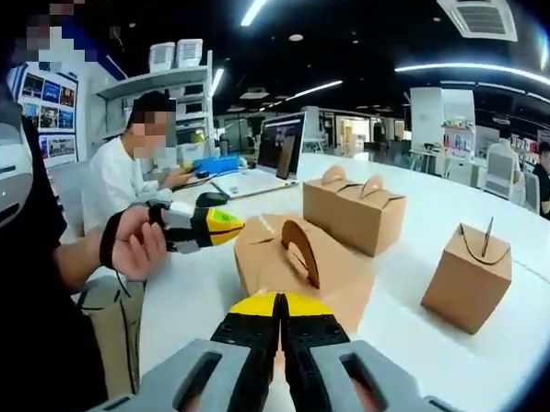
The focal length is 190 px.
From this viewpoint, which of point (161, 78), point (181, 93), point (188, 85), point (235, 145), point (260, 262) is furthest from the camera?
point (235, 145)

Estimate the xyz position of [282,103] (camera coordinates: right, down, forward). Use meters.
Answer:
(0.202, -2.994, 5.133)

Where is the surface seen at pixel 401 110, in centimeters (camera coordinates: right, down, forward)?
(350.9, -266.9, 409.1)

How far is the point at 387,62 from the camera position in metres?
2.570

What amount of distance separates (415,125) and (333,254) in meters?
5.365

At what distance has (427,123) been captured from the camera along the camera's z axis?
10.906 feet

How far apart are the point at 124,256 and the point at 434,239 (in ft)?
1.680

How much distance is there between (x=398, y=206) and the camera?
0.269m

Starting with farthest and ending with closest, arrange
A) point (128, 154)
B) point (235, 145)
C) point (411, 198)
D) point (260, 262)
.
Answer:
point (235, 145) > point (128, 154) > point (411, 198) > point (260, 262)

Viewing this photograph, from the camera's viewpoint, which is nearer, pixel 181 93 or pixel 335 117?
pixel 181 93

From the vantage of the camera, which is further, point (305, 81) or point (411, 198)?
point (305, 81)

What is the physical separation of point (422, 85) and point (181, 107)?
5520 millimetres

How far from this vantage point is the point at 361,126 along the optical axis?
4.643m

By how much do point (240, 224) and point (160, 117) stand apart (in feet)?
2.291

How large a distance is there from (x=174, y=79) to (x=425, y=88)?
5265 mm

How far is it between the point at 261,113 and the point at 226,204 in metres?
5.542

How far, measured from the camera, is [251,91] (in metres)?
4.825

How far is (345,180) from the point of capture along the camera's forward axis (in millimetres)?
386

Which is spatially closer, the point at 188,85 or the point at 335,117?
the point at 188,85

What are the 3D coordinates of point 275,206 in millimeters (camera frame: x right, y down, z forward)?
(2, 0, 515)

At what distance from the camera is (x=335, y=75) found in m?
3.782

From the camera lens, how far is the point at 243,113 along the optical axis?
17.487 ft

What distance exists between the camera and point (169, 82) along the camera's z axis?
1.803 meters
